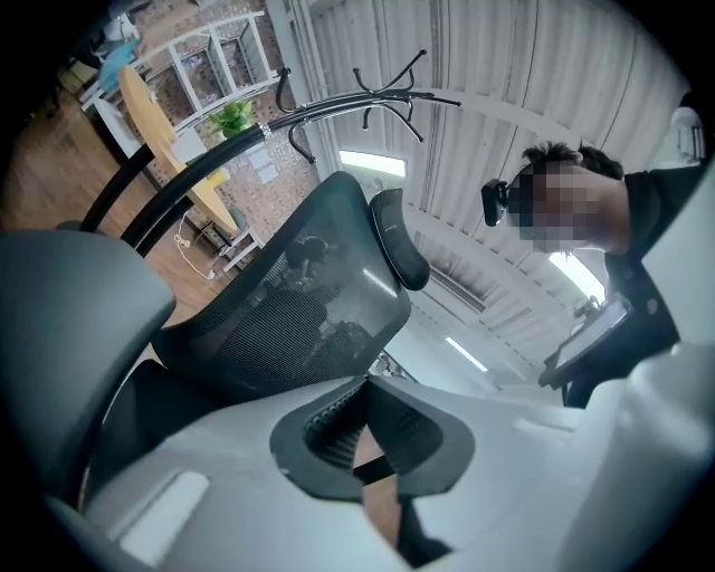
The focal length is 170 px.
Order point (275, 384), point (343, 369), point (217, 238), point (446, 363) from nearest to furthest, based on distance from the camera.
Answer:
point (275, 384)
point (343, 369)
point (217, 238)
point (446, 363)

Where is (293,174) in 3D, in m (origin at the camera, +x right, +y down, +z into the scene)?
(-1.166, -1.925, 2.438)

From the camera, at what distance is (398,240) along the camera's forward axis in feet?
1.611

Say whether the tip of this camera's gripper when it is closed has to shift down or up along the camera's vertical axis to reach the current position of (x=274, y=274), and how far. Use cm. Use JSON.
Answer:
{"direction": "up", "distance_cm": 7.6}

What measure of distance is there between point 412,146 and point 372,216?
214.6 cm

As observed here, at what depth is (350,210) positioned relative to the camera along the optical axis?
35.5cm

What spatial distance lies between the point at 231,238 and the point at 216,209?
2.252 m

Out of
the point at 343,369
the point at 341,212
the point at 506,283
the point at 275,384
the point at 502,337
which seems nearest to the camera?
the point at 275,384

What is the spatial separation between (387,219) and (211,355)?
18.74 inches

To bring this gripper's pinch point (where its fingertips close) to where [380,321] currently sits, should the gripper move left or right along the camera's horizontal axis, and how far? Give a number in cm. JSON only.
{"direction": "right", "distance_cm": 4.6}

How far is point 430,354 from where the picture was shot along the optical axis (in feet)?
11.939

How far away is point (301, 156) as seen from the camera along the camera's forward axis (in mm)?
2333

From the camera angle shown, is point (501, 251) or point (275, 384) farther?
point (501, 251)

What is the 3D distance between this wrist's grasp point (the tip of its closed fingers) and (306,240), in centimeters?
25.7

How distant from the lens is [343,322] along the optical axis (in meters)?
0.386

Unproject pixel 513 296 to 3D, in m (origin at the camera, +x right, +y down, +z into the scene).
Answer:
(2.155, 0.125, 1.926)

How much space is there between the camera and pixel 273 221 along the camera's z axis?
266.5 cm

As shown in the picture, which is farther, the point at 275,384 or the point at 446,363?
the point at 446,363

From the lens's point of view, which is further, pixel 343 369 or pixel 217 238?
pixel 217 238

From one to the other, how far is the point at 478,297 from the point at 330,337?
2.956m

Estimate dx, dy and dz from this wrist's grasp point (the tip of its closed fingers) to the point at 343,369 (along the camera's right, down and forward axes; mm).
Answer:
(-54, 153, 291)

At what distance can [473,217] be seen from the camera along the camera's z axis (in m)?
1.781

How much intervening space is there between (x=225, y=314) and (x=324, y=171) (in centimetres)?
327.0

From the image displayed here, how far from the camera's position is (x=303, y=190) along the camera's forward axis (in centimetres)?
273.3

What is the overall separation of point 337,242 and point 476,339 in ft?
11.400

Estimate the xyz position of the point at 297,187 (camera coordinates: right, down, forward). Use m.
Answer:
(-1.136, -1.787, 2.622)

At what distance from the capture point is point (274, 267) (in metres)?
0.258
